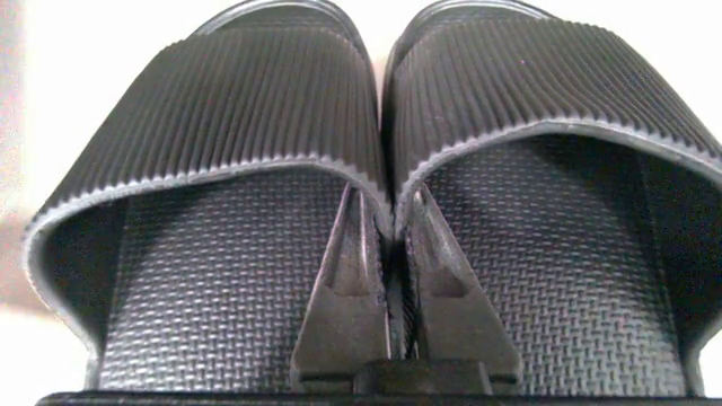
In this picture, how far from the camera is the surface at (517, 190)?
Answer: 109 mm.
Let me know the depth of the surface at (489, 187).
Answer: 108 mm.
How far do you reckon the surface at (517, 190) is from the surface at (489, 187)?
Answer: 9 mm.
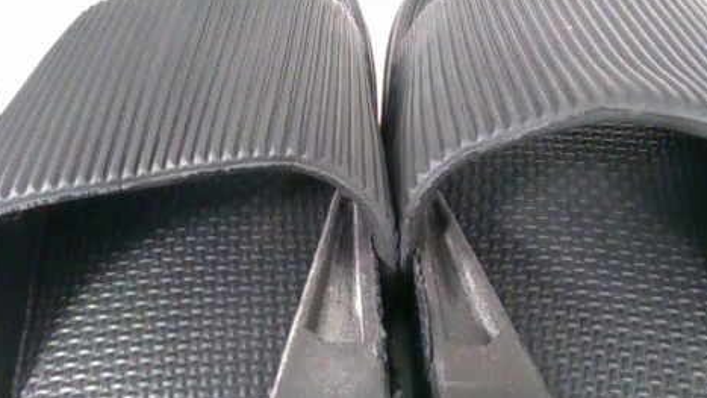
In this picture, how far from the camera is the surface at (124, 215)?
Answer: 117 mm.
Let me know the depth of the surface at (569, 161).
Answer: 126 mm.
How far do you reckon the surface at (616, 189) is from the surface at (569, 161)?
Answer: 13 mm.
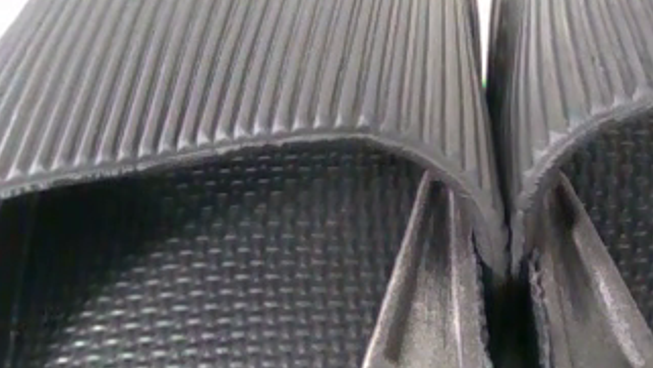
In this picture, how far from the camera is the surface at (340, 216)?
Answer: 126 mm.
Let me know the depth of the surface at (239, 232).
Answer: 130 mm.
How far do you reckon the surface at (363, 305) is from the surface at (619, 171)?
Answer: 54 mm.
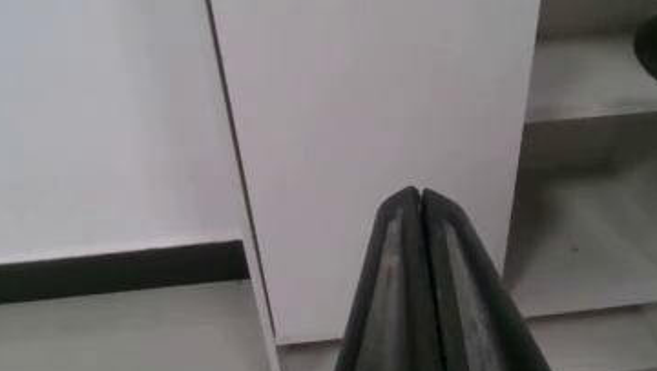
In this picture, how far from the camera is the surface at (260, 233)?
Answer: 442 mm.
Let me know the depth of the surface at (125, 61).
Answer: 566 mm.
How far do you reckon the surface at (57, 234) is from the surface at (316, 86)?
Answer: 431 mm.
